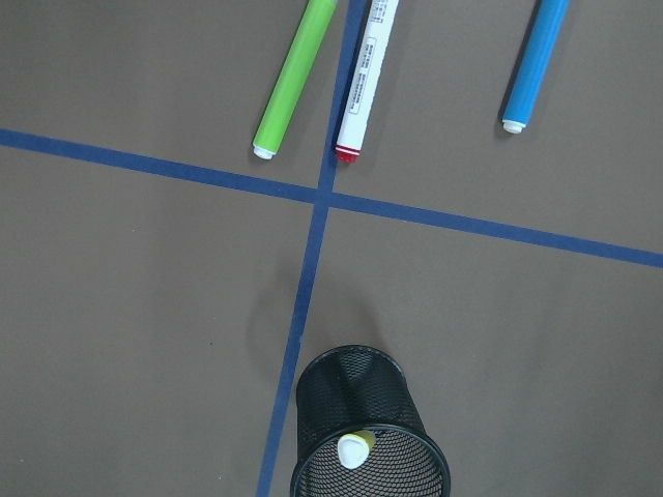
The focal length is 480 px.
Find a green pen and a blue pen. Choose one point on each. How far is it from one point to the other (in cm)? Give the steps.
Green pen: pixel (314, 25), depth ≈ 28.1 cm
Blue pen: pixel (516, 116), depth ≈ 30.0 cm
Offset across the image ≈ 13.4 cm
Depth offset = 30.0 - 28.1 = 1.9 cm
Total distance = sqrt(offset across the image^2 + depth offset^2) = sqrt(13.4^2 + 1.9^2) = 13.5 cm
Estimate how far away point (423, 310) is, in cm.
34.4
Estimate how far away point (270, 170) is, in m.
0.310
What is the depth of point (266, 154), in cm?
29.9
